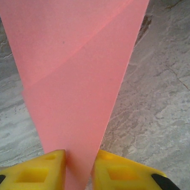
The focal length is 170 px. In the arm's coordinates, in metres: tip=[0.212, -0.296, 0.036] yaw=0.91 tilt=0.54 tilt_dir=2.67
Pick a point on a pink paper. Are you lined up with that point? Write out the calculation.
Pink paper: at (72, 70)
Where the gripper would land: (78, 155)
Error right in the image ≈ -0.005 m
Error up in the image ≈ 0.053 m
Image right, in the arm's axes = (cos(yaw), sin(yaw)) = (cos(0.91), sin(0.91)) = (0.614, 0.790)
Image up, in the arm's axes = (-sin(yaw), cos(yaw)) = (-0.790, 0.614)
Move = error right · image right + error up · image up = -0.005 · (0.614, 0.790) + 0.053 · (-0.790, 0.614) = (-0.045, 0.029) m
Goal = tip + move = (0.212, -0.296) + (-0.045, 0.029) = (0.167, -0.267) m
Distance to move = √((-0.045)² + 0.029²) = 0.054 m
Lined up (within 0.02 m)? 0.054 ≥ 0.02, so no
